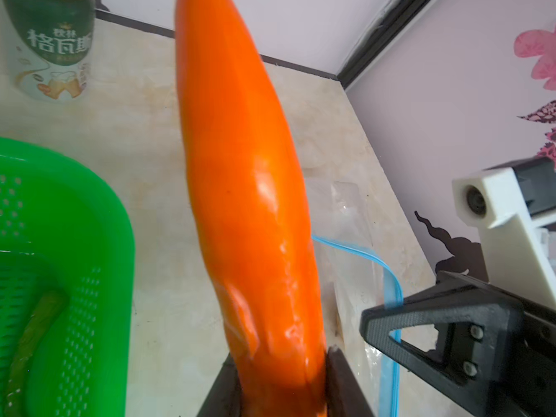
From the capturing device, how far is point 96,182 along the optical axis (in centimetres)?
19.7

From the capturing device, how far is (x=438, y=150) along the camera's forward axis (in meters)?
0.611

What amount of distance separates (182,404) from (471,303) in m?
0.245

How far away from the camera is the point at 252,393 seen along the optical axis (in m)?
0.068

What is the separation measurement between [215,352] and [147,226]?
0.141 m

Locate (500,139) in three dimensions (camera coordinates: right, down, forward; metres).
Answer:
(0.424, -0.122, 0.528)

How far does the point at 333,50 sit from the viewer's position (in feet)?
2.192

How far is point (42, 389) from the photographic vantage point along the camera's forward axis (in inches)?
7.97

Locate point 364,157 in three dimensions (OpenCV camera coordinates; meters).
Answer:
(0.189, -0.104, 0.611)

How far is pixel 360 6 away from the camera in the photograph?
0.599m

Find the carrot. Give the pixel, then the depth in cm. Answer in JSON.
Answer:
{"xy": [245, 186], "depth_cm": 5.5}

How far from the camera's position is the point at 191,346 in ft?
0.903

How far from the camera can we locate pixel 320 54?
0.661 metres

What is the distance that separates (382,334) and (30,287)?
26.7 centimetres

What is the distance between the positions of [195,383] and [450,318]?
0.225 meters

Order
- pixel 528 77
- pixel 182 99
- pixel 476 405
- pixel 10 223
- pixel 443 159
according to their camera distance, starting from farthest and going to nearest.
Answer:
pixel 443 159
pixel 528 77
pixel 10 223
pixel 476 405
pixel 182 99

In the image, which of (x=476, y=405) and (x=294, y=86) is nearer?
(x=476, y=405)

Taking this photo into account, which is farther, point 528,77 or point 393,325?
point 528,77
